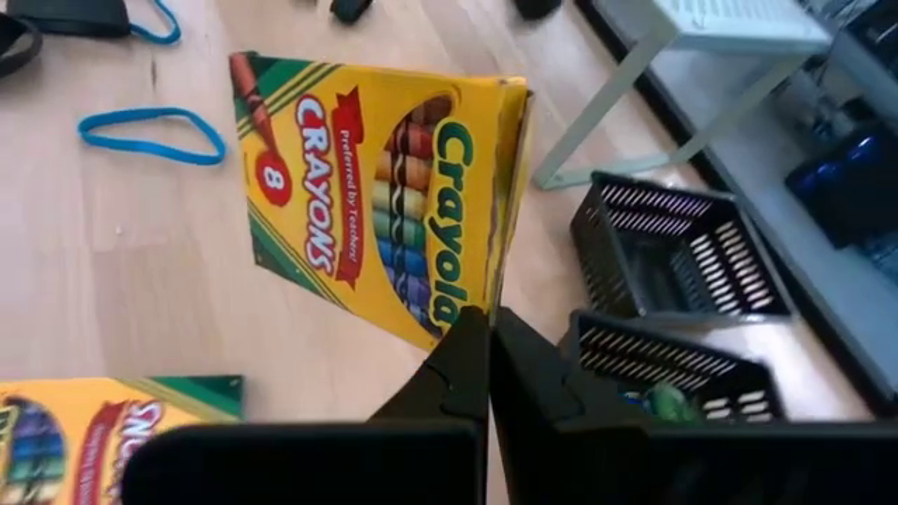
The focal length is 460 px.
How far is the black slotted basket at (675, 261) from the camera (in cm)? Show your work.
Actual span ≈ 15.9 cm
Edge pixels: (574, 238), (775, 273)
Apparent span = √((775 − 574)² + (273 − 238)²) = 204 px
Distance = focal length × actual span ÷ apparent span = 460 × 15.9 ÷ 204 = 35.9 cm
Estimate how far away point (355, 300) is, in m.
0.132
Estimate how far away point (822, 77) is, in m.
2.537
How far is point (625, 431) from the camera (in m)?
0.044
